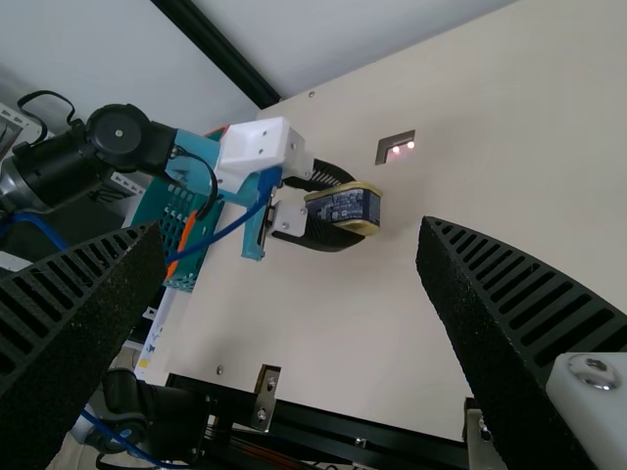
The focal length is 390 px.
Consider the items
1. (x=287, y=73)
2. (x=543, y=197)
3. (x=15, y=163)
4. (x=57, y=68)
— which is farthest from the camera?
(x=57, y=68)

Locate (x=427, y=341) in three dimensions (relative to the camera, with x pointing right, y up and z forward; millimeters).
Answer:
(123, -116, 416)

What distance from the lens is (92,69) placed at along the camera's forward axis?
3.233ft

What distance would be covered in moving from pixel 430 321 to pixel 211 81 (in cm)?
78.5

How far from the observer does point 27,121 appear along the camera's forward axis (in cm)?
109.0

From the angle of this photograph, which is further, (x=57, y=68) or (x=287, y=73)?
(x=57, y=68)

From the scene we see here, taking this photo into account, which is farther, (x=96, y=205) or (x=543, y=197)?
(x=96, y=205)

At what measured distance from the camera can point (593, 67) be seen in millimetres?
442

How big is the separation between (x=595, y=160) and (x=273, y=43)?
628 mm

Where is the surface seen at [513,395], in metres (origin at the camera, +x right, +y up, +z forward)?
(0.037, -0.030, 0.071)

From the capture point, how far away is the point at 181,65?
35.48 inches

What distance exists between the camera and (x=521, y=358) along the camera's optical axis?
0.07 meters

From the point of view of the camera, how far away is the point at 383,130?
0.61 m

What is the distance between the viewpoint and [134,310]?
0.10 m

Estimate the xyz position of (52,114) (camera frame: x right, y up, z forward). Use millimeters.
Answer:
(-842, 387, 1222)

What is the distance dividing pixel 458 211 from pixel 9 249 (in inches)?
45.03

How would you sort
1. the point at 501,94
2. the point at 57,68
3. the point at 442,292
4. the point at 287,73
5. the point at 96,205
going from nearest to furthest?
1. the point at 442,292
2. the point at 501,94
3. the point at 287,73
4. the point at 57,68
5. the point at 96,205

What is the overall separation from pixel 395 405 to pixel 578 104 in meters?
0.40

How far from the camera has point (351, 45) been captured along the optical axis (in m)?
0.75

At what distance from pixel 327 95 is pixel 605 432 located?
768mm

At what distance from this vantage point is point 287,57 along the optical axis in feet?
2.65

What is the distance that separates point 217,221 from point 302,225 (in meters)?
0.43

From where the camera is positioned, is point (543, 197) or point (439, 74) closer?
point (543, 197)
